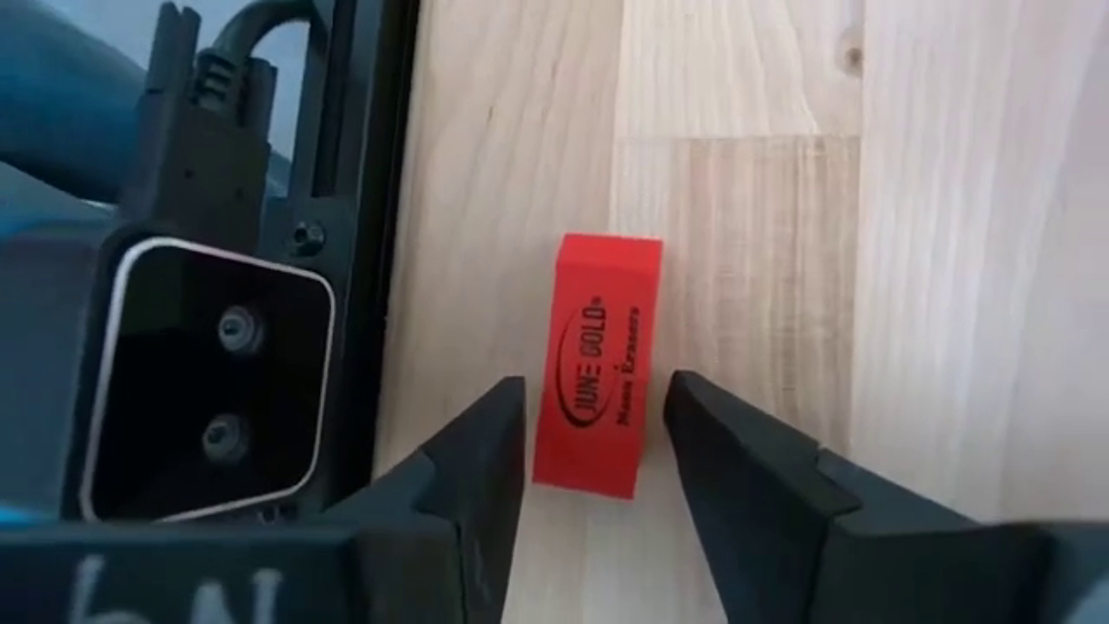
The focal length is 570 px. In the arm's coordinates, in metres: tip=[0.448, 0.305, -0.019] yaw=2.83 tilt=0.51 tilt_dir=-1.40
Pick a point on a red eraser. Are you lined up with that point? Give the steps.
Red eraser: pixel (600, 366)
Spot straight below the gripper: (607, 411)
Offset right in the image ≈ 0.001 m
Offset up in the image ≈ 0.009 m
Image right, in the arm's axes = (cos(yaw), sin(yaw)) = (cos(2.83), sin(2.83)) = (-0.952, 0.307)
Image up, in the arm's axes = (-sin(yaw), cos(yaw)) = (-0.307, -0.952)
Move = offset right · image right + offset up · image up = 0.001 · (-0.952, 0.307) + 0.009 · (-0.307, -0.952) = (-0.004, -0.008) m
Target = tip + move = (0.448, 0.305) + (-0.004, -0.008) = (0.444, 0.297) m
Distance to move = √((-0.004)² + (-0.008)²) = 0.009 m
Lined up (within 0.02 m)? 0.009 < 0.02, so yes
